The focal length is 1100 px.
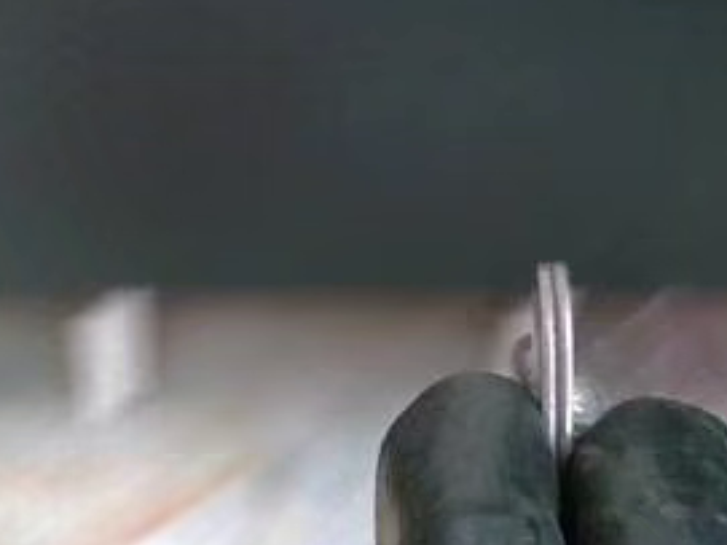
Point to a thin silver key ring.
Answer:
[553, 344]

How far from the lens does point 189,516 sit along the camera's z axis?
38.89 inches

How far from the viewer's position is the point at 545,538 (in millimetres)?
71

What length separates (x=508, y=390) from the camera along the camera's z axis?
0.09 meters

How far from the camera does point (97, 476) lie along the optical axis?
1.01m

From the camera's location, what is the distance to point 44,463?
101.8cm

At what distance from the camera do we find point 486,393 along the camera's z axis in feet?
0.30

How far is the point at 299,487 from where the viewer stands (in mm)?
1029
